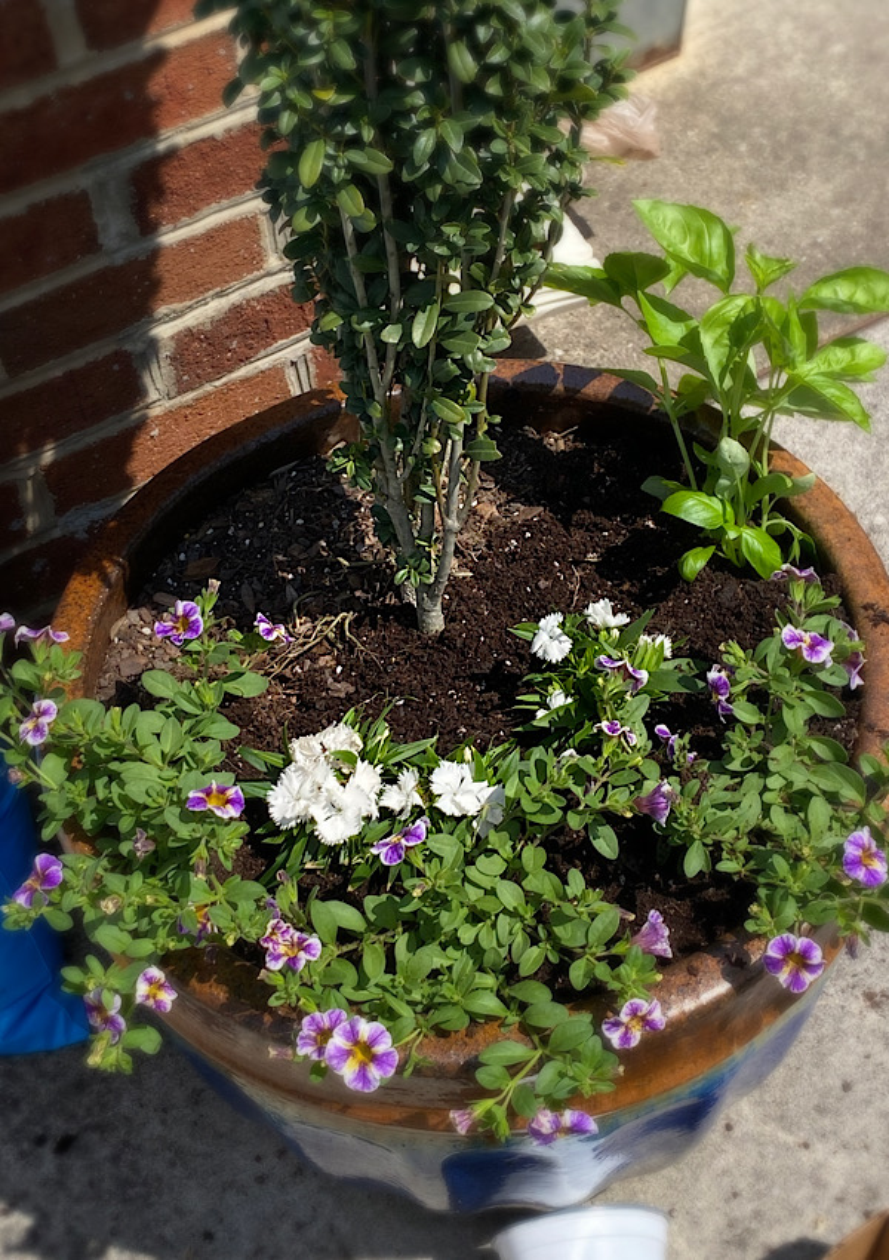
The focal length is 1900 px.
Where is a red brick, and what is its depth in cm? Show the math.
Location: (159, 442)
Edge pixels: (52, 492), (283, 377)
Span in the image = √((283 − 52)² + (492 − 377)²) = 258 px
True span ≈ 18.5 cm
Depth = focal length × true span ÷ span in the image = 1900 × 18.5 ÷ 258 = 136.2 cm
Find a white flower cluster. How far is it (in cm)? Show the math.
Location: (365, 787)
Edge pixels: (276, 784), (504, 799)
Span in the image = √((504 − 276)² + (799 − 784)²) = 228 px
True span ≈ 12.6 cm
Depth = focal length × true span ÷ span in the image = 1900 × 12.6 ÷ 228 = 105.0 cm
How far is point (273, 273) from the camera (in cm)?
131.6
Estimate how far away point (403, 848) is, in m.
1.02
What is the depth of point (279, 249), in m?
1.30
